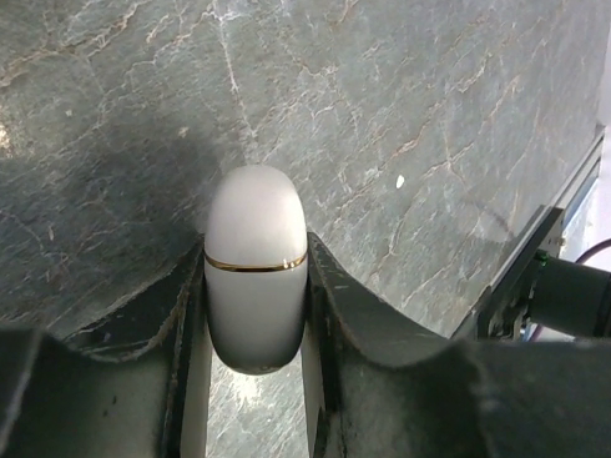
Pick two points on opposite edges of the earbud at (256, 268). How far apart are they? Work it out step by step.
True size ≈ 4.7 cm
Edges: (256, 166), (256, 373)
Size in the image = 373 − 166 = 207 px
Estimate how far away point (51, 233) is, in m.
0.12
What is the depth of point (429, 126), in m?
0.25
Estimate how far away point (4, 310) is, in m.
0.11
